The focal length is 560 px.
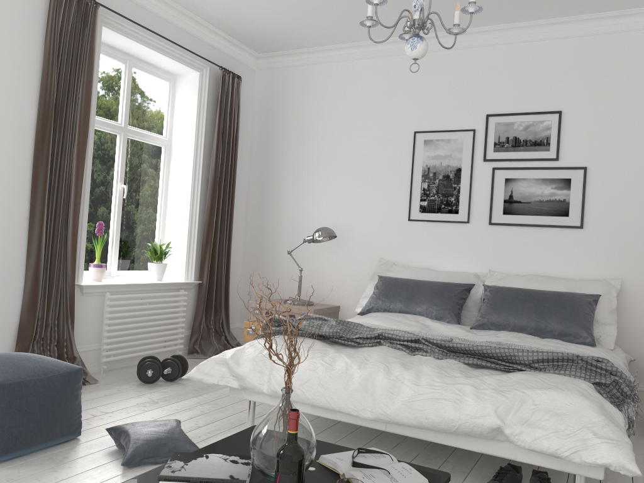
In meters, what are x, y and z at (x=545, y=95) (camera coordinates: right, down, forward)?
(1.82, -1.19, 4.55)

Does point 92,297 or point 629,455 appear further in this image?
point 92,297

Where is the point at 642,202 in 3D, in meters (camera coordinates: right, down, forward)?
(2.41, -0.29, 4.20)

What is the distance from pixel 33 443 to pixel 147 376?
143 centimetres

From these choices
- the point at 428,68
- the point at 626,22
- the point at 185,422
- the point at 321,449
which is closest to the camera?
the point at 321,449

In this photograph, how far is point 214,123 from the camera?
5340mm

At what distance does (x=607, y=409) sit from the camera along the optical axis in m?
2.36

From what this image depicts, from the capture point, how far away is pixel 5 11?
3494mm

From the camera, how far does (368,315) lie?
14.2 ft

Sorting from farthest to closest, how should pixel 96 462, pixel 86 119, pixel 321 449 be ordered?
pixel 86 119 > pixel 96 462 > pixel 321 449

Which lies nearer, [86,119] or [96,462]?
[96,462]

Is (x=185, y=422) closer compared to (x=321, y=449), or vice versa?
(x=321, y=449)

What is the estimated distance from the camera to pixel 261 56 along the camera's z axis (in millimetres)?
5771

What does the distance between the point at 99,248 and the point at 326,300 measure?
2108 millimetres

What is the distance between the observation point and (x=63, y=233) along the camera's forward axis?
3.86 m

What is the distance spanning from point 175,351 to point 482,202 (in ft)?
9.85

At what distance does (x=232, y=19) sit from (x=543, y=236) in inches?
128

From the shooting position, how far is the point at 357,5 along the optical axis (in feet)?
14.7

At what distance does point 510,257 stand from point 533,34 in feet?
6.07

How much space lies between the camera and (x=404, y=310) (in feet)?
14.1

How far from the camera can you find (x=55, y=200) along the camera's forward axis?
383cm

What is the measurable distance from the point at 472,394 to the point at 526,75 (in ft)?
10.4

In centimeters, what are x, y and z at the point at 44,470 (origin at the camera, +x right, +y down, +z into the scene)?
(-122, 100, 245)
